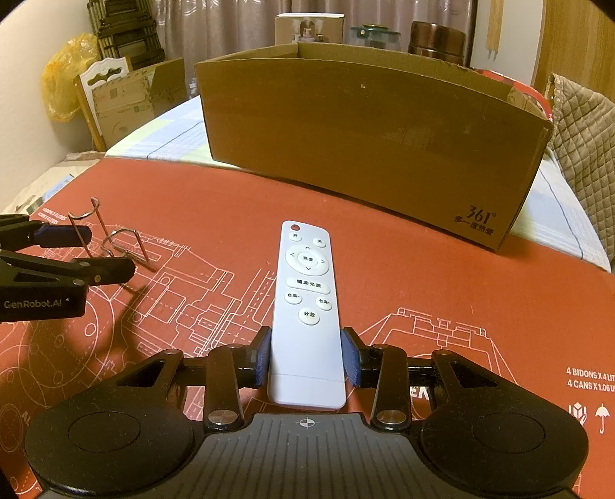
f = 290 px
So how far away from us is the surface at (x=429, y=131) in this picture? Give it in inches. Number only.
7
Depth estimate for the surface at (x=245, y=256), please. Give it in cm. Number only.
22
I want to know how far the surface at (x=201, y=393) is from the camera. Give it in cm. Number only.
14
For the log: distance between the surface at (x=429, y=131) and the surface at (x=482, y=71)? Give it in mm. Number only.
429
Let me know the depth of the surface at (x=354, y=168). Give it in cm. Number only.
24
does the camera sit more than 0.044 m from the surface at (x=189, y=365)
Yes
